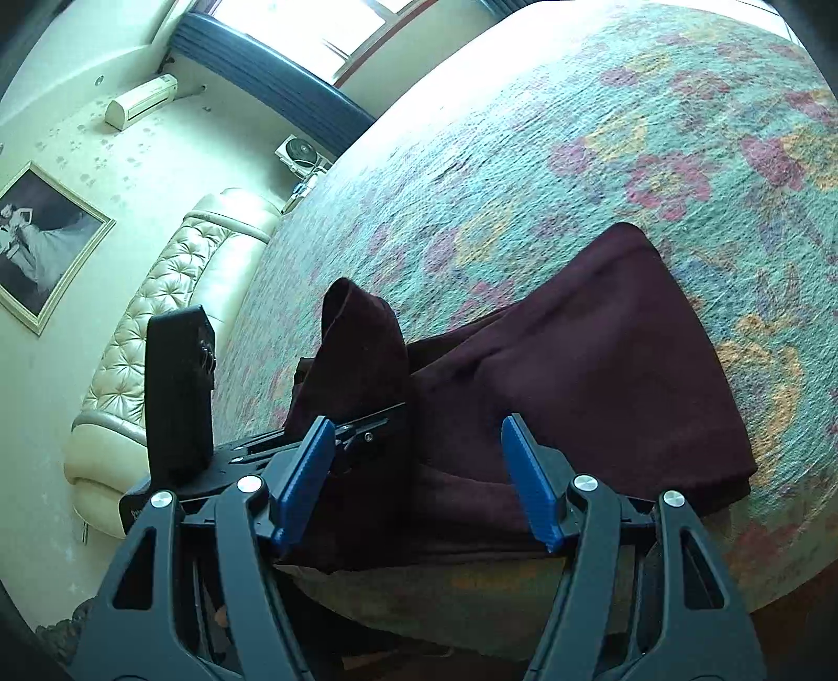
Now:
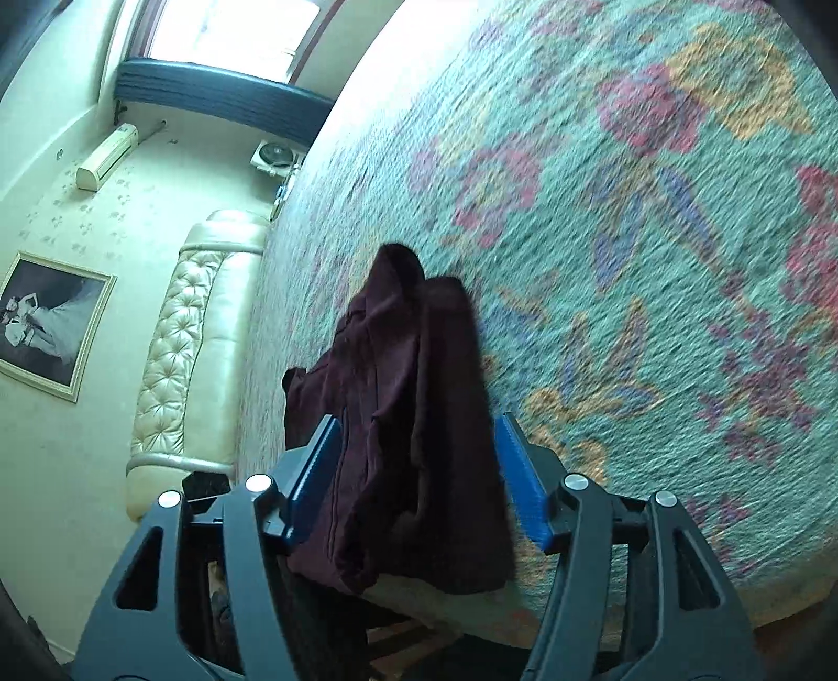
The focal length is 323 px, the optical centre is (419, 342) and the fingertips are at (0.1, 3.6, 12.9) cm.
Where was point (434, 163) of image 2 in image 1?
[588, 157]
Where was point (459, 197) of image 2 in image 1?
[630, 184]
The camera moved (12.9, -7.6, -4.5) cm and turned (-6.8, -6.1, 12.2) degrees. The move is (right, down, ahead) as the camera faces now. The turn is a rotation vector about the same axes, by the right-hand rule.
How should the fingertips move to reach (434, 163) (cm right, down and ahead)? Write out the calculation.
Match in image 1: (588, 157)
Lens distortion: too large to triangulate
Depth ≈ 26.1 cm
Right of the camera ≈ 1.4 cm
Down from the camera ≈ -16.2 cm
Offset = (right, down, depth) - fingertips = (1.4, -16.2, 26.1) - (0.1, 3.6, 12.9) = (1.3, -19.8, 13.2) cm
Between the fingers? no
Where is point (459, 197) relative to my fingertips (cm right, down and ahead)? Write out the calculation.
Match in image 1: (630, 184)
Lens distortion: too large to triangulate
Depth ≈ 21.9 cm
Right of the camera ≈ 2.9 cm
Down from the camera ≈ -10.6 cm
Offset = (right, down, depth) - fingertips = (2.9, -10.6, 21.9) - (0.1, 3.6, 12.9) = (2.8, -14.2, 9.0) cm
Between the fingers? no
